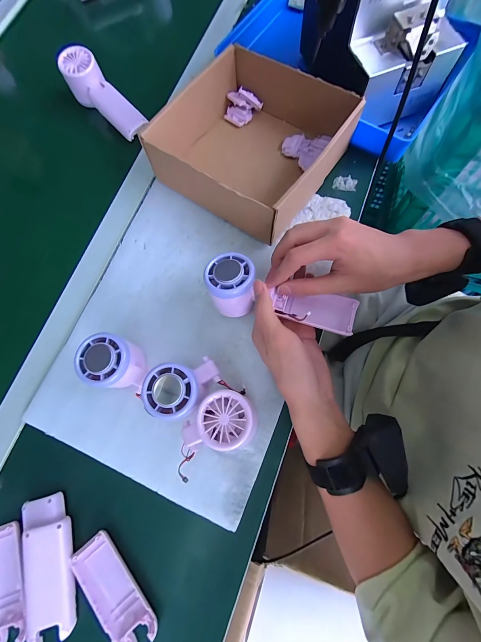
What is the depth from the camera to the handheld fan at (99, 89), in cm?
43.9
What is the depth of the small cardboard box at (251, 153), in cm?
37.9
